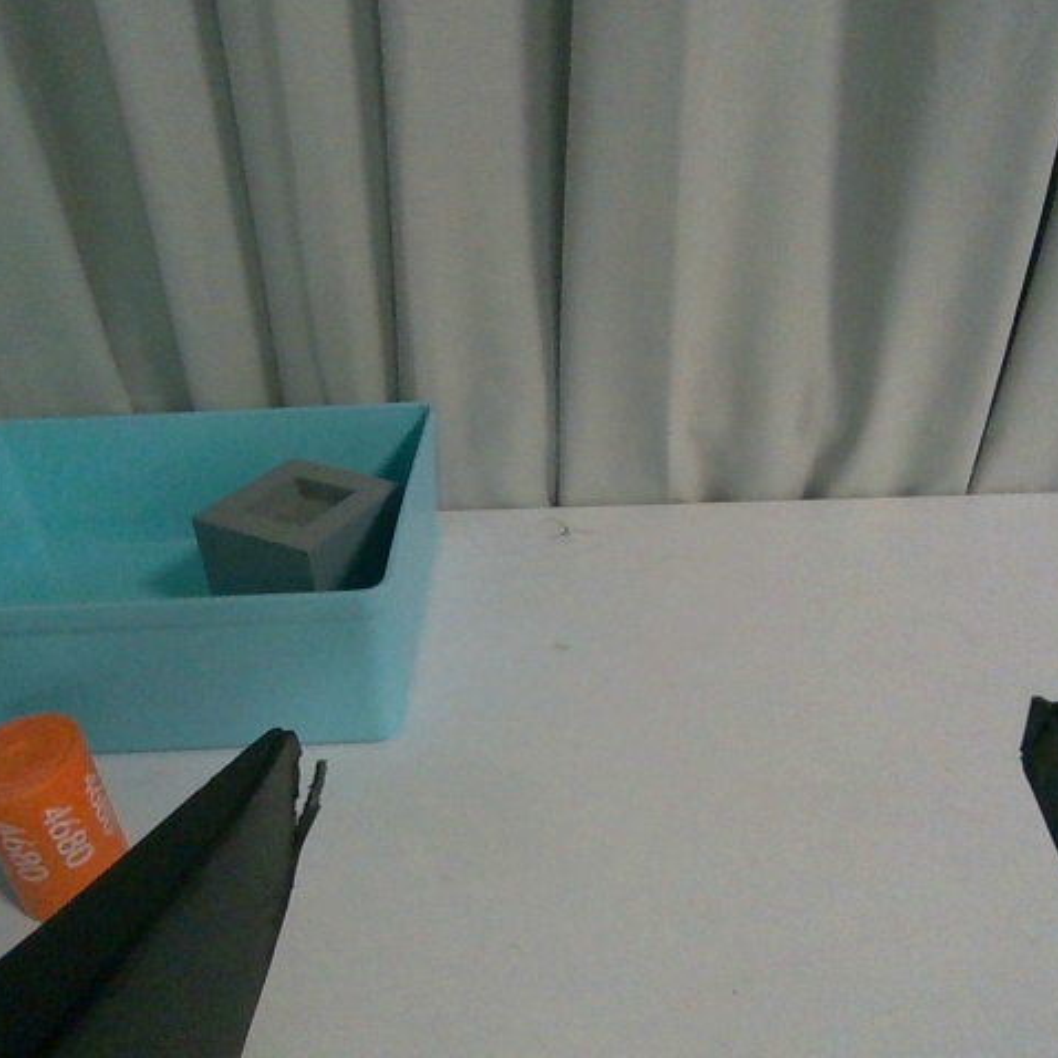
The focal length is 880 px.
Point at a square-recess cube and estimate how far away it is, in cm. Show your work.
Location: (297, 532)
Edge pixels: (196, 530), (381, 523)
Span in pixels = √((381 - 196)² + (530 - 523)²) = 185 px
True span ≈ 10.8 cm
Depth = focal length · true span / span in pixels = 880 · 10.8 / 185 = 51.4 cm
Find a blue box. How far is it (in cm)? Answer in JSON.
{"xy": [27, 576], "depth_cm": 62.4}
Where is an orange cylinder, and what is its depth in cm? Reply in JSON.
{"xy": [32, 782], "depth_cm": 34.8}
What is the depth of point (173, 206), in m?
0.553
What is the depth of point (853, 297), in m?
0.609
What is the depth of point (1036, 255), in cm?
58.7
